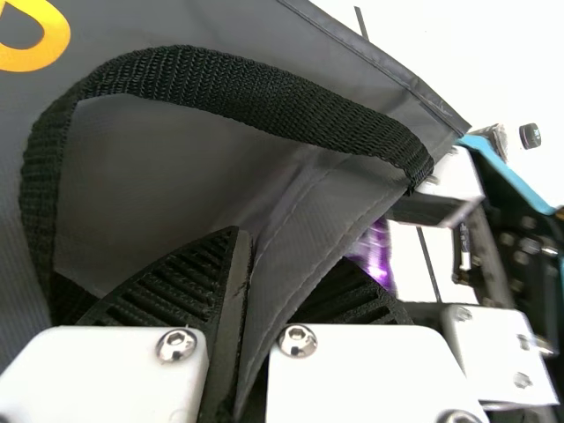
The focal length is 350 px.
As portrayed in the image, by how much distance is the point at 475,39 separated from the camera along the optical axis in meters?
0.721

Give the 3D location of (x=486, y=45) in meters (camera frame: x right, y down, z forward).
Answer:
(0.427, -0.335, 0.709)

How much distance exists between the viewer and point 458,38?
2.441 ft

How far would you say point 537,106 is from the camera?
672mm

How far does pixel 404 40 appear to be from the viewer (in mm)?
649

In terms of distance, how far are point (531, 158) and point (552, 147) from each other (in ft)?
0.127

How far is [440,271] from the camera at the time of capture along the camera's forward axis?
23.98 inches

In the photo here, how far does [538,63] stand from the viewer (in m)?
0.656

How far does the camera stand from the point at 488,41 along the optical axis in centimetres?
70.5

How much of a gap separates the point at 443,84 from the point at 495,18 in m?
0.153

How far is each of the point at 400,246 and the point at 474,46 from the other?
0.495m

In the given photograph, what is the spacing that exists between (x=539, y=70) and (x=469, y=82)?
126 mm

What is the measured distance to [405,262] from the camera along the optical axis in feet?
1.801

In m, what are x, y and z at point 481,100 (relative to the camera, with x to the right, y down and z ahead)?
(0.432, -0.230, 0.738)

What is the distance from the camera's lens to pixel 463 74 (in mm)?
752

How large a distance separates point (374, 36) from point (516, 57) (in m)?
0.320

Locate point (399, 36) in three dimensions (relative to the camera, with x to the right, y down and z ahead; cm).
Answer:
(22.1, -31.9, 64.1)
